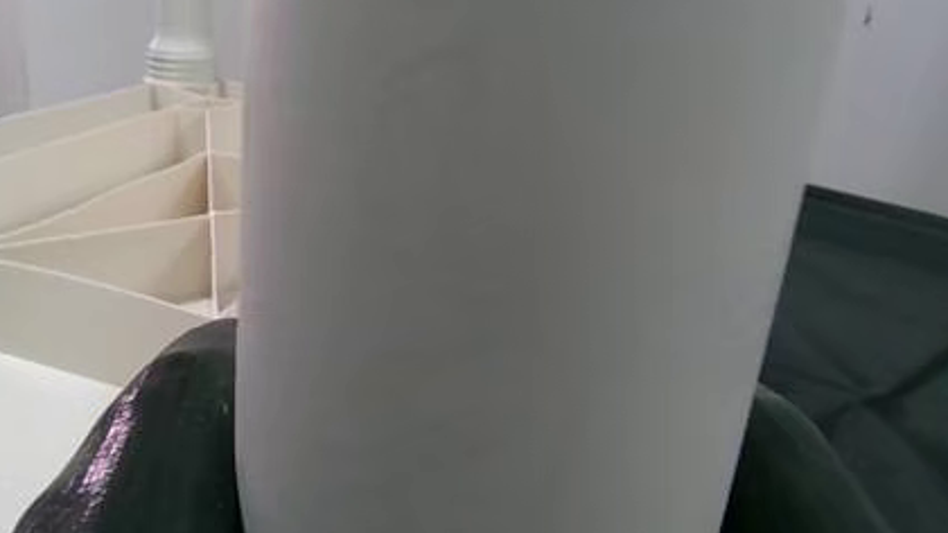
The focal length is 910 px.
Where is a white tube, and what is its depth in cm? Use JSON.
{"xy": [612, 229], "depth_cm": 5.2}
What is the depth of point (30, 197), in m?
0.461
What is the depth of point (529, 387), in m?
0.053
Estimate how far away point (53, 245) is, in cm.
35.5
